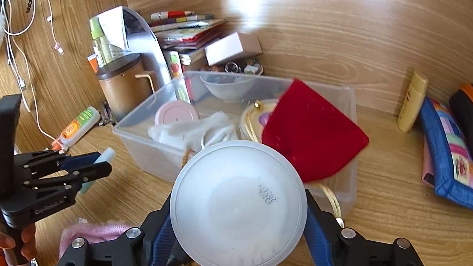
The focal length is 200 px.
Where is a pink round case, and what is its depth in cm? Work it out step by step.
Location: (176, 115)
Edge pixels: (155, 114), (195, 109)
Apparent size = √((195 - 155)² + (114 - 109)²) = 40 px
Real size ≈ 5.4 cm
Distance = focal length · real size / apparent size = 200 · 5.4 / 40 = 27.0 cm
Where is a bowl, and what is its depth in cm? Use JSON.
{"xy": [228, 86], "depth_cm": 30.2}
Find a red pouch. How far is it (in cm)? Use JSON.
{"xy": [311, 134], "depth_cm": 15.2}
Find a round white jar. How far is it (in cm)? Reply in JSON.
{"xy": [239, 206], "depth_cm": 8.4}
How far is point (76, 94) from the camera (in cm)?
34.9
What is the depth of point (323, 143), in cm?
14.7
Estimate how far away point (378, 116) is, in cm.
29.4
